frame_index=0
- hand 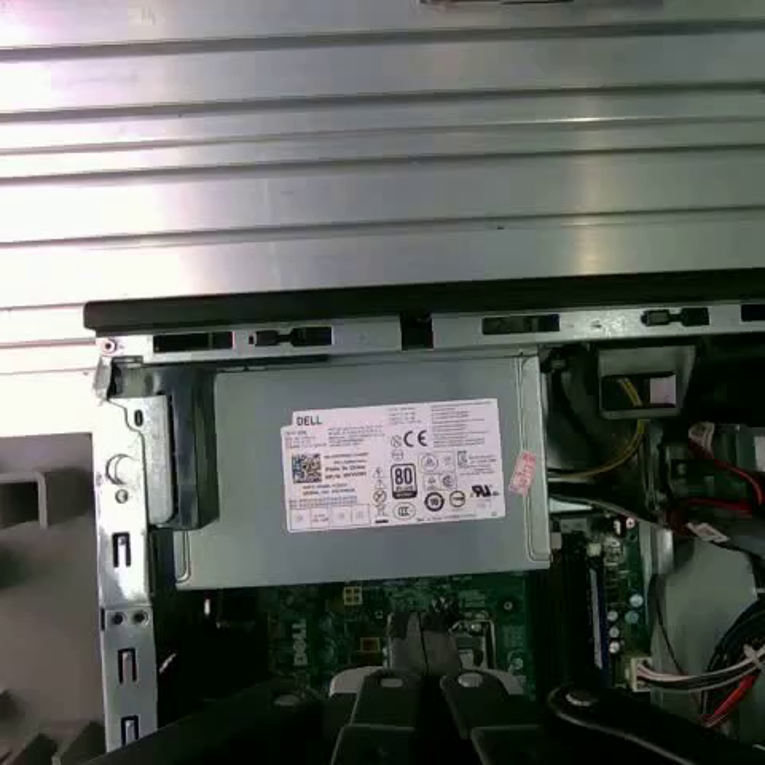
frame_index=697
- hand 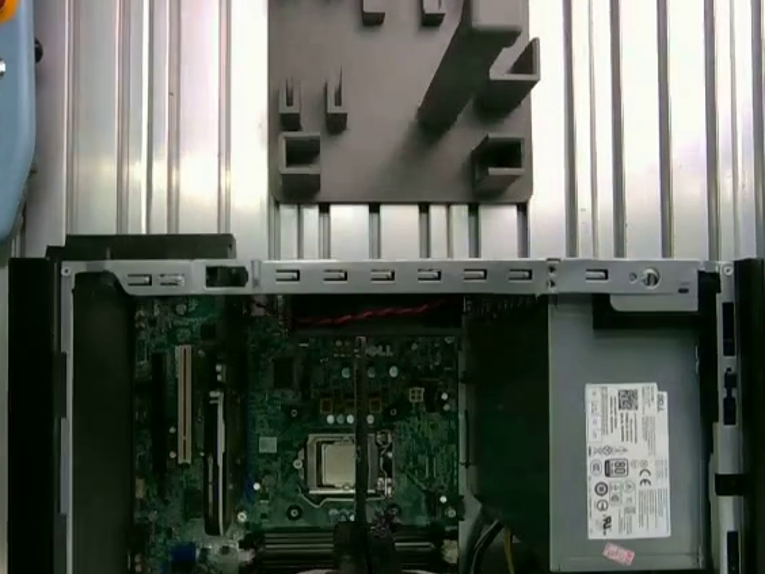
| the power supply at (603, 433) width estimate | 14.4 centimetres |
